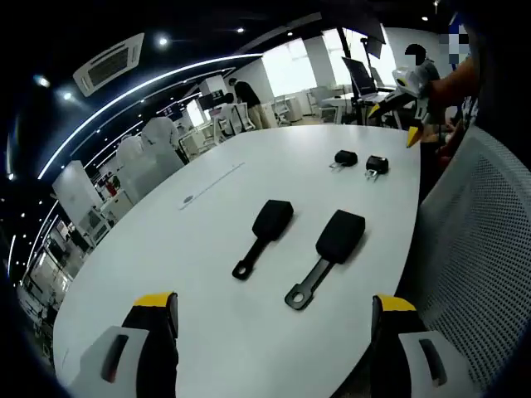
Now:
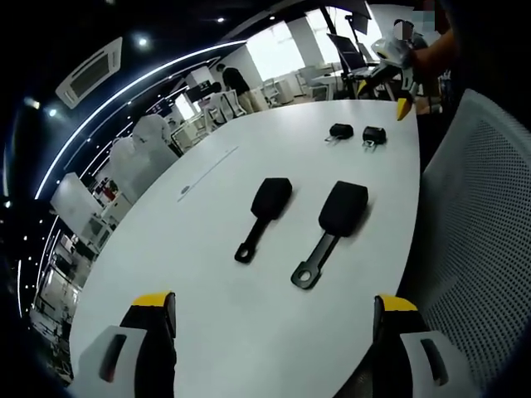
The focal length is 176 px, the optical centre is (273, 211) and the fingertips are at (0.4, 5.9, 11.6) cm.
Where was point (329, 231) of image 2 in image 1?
[325, 257]
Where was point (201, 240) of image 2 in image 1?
[200, 252]
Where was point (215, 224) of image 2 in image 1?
[215, 238]
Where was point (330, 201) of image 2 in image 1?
[328, 228]
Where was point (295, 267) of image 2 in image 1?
[290, 288]
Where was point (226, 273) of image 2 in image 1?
[222, 287]
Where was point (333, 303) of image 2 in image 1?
[323, 324]
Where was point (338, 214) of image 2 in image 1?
[335, 242]
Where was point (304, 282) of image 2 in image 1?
[296, 303]
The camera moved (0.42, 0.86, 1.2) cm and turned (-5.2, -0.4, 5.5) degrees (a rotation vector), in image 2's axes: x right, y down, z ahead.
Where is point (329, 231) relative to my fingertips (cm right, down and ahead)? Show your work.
In image 1: (325, 257)
Lens distortion: small
Corrected for the turn = (325, 257) rotated by (5.2, 0.4, -5.5) degrees = (329, 235)
Disparity in y = 235 − 231 = 4 px, too small to triangulate
Estimated depth ≈ 21.8 cm
Right of the camera ≈ 7.2 cm
Down from the camera ≈ 2.6 cm
Offset = (right, down, depth) − fingertips = (7.2, 2.6, 21.8) − (0.4, 5.9, 11.6) = (6.8, -3.3, 10.2) cm
Is that point where the fingertips would close? no
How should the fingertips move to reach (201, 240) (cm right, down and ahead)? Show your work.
In image 1: (200, 252)
Lens distortion: small
Corrected for the turn = (200, 252) rotated by (5.2, 0.4, -5.5) degrees = (206, 242)
Disparity in x = 206 − 201 = 5 px, too small to triangulate
Estimated depth ≈ 32.2 cm
Right of the camera ≈ -14.3 cm
Down from the camera ≈ 5.6 cm
Offset = (right, down, depth) − fingertips = (-14.3, 5.6, 32.2) − (0.4, 5.9, 11.6) = (-14.7, -0.3, 20.6) cm
Is that point where the fingertips would close? no
